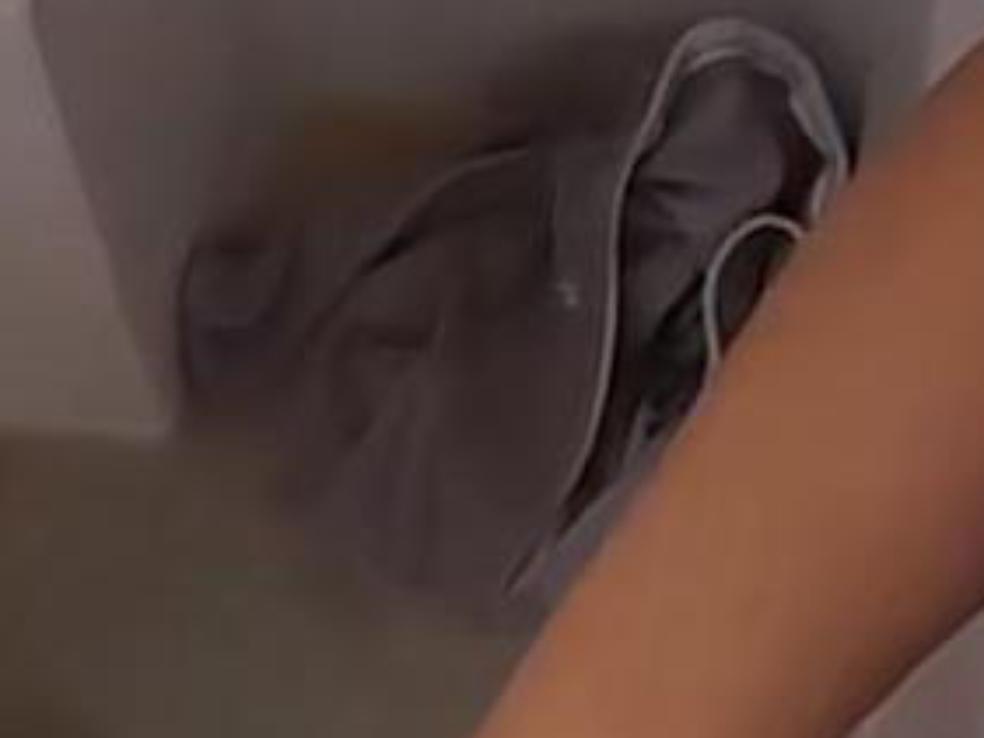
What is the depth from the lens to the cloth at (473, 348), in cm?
75.3
